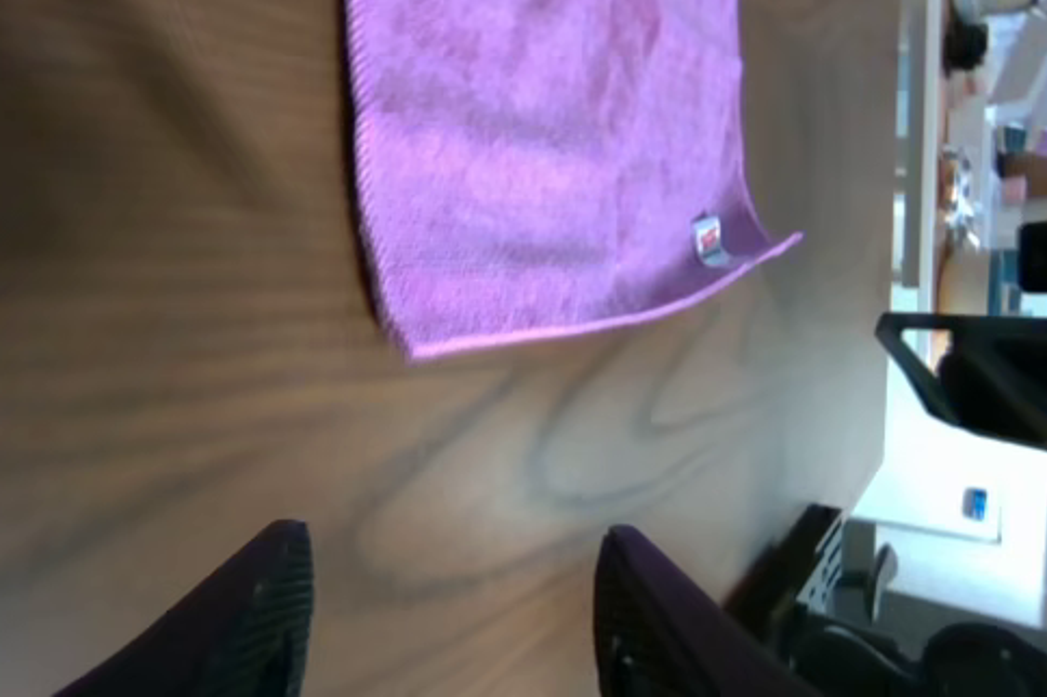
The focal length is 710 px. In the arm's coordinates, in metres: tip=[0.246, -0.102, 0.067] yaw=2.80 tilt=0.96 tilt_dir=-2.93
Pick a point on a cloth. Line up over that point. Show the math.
Cloth: pixel (546, 50)
Going straight down, the gripper lands at: (139, 462)
Offset right in the image ≈ 0.146 m
Offset up in the image ≈ 0.126 m
Image right, in the arm's axes = (cos(yaw), sin(yaw)) = (cos(2.80), sin(2.80)) = (-0.942, 0.335)
Image up, in the arm's axes = (-sin(yaw), cos(yaw)) = (-0.335, -0.942)
Move = offset right × image right + offset up × image up = 0.146 × (-0.942, 0.335) + 0.126 × (-0.335, -0.942) = (-0.180, -0.070) m
Goal = tip + move = (0.246, -0.102) + (-0.180, -0.070) = (0.066, -0.172) m
Distance to move = √((-0.180)² + (-0.070)²) = 0.193 m
Lined up before moving (within 0.02 m)? 0.193 ≥ 0.02, so no
